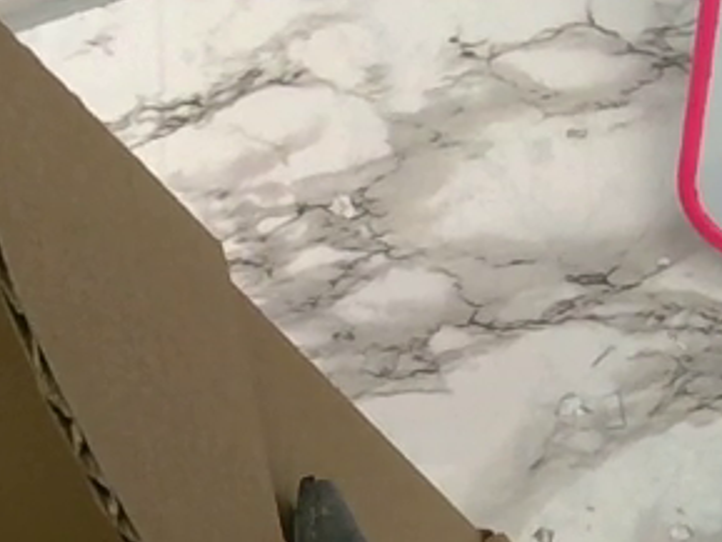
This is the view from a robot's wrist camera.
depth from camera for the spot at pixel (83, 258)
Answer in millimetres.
around 96 millimetres
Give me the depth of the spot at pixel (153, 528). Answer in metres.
around 0.093 metres
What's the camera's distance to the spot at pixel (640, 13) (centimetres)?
around 42.7 centimetres
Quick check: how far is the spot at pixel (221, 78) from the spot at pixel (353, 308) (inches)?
around 5.3 inches
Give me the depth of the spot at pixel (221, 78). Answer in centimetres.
around 47.4 centimetres
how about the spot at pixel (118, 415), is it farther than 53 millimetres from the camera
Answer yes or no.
yes
